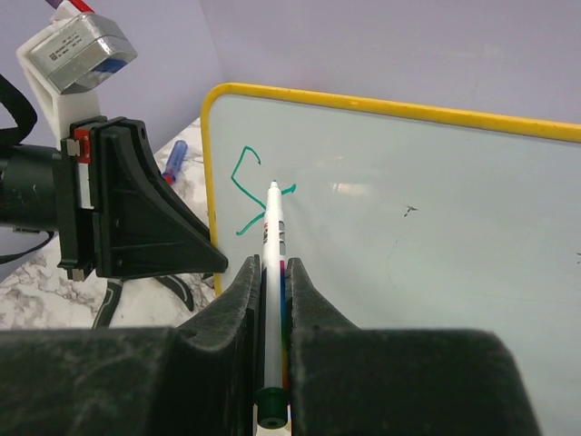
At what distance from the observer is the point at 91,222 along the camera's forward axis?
0.749 feet

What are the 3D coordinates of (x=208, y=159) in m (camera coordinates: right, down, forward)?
(-0.057, -0.041, 0.238)

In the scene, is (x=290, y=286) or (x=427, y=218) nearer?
(x=290, y=286)

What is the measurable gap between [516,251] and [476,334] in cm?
14.5

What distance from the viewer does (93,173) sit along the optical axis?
0.209m

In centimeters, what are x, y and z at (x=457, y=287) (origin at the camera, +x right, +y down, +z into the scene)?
(8.2, 3.3, 17.7)

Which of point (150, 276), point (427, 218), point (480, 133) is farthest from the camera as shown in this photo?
point (150, 276)

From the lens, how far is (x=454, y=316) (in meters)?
0.184

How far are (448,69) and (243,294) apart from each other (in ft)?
1.735

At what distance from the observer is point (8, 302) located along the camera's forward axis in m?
0.485

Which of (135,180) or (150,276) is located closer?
(135,180)

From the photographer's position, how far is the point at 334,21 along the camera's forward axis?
556mm

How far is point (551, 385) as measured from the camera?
17.0cm

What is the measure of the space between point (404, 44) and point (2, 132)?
50.3cm

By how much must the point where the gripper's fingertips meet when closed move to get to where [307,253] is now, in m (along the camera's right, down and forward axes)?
(0.014, 0.001, 0.072)

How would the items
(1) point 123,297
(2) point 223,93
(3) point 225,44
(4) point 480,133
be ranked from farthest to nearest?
1. (3) point 225,44
2. (1) point 123,297
3. (2) point 223,93
4. (4) point 480,133

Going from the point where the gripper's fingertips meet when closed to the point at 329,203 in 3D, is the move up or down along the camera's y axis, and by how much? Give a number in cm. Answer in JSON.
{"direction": "up", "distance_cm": 2.9}

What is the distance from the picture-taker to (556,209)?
0.143m

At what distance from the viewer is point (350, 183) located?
187 mm

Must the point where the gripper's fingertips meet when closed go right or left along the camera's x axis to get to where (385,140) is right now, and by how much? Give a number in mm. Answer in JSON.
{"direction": "right", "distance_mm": 50}

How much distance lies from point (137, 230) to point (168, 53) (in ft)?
1.804

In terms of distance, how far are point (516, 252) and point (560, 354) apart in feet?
0.178

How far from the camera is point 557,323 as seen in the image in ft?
0.518

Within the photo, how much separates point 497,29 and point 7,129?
20.43 inches

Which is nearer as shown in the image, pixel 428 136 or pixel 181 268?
pixel 428 136

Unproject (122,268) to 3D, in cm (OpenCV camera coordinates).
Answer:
(-11.8, 3.3, 24.4)

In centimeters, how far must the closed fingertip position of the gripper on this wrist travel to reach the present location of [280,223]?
2.8
